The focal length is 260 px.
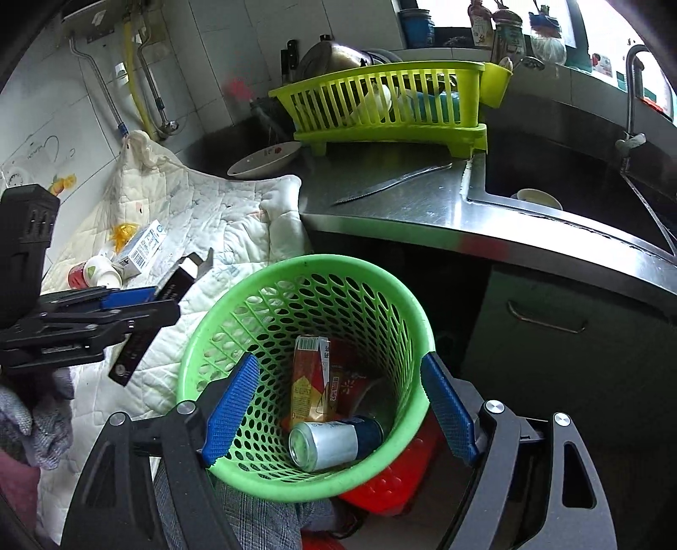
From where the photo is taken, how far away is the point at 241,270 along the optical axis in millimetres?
350

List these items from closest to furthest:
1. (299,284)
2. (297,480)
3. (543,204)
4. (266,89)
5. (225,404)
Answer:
(225,404) < (297,480) < (299,284) < (543,204) < (266,89)

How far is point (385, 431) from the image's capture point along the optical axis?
324 mm

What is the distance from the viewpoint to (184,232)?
403 millimetres

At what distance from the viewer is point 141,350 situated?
145 millimetres

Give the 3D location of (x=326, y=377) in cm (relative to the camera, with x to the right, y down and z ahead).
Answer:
(-1.6, 12.2, 34.1)

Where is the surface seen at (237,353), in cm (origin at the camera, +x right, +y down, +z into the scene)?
(-13.8, 9.0, 33.2)

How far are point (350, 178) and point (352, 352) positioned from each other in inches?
10.94

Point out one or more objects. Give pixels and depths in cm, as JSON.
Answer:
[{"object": "can", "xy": [334, 440], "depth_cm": 26.3}]

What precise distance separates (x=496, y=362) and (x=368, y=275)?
27.5 centimetres

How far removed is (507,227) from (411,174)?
179 millimetres

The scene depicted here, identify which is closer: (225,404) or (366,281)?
(225,404)

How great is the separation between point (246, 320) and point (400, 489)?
34.9 cm

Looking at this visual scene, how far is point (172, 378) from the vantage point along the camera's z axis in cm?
26.7

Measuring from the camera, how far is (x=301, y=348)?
35.6cm

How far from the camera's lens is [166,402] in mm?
260

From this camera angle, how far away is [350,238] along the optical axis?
1.128 ft

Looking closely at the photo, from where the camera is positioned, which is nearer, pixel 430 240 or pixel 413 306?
pixel 413 306
